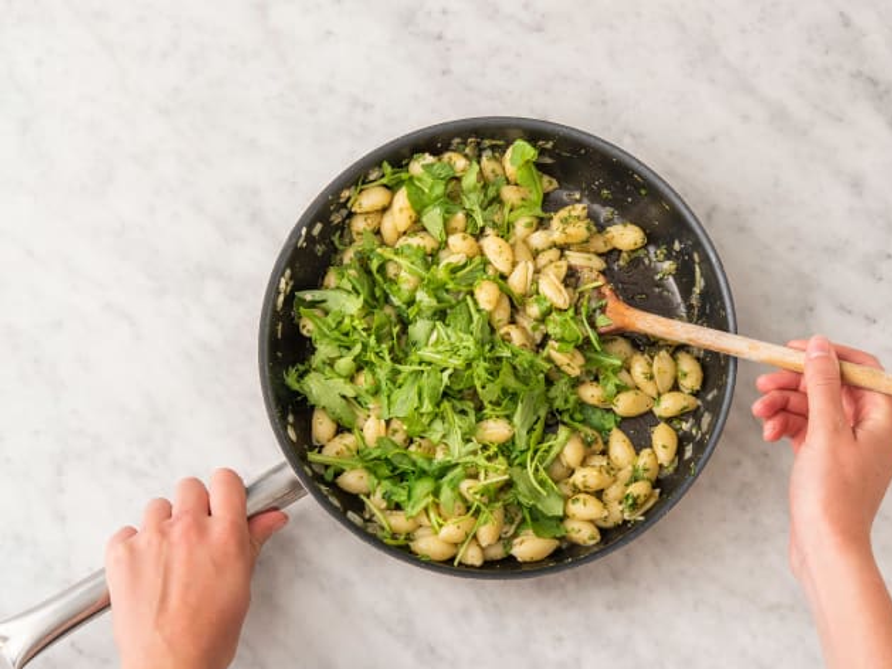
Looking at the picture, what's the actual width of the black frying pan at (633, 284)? About 28.0 centimetres.
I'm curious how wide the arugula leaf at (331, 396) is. About 2.1 centimetres.
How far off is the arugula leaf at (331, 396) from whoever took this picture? About 89.3 centimetres.
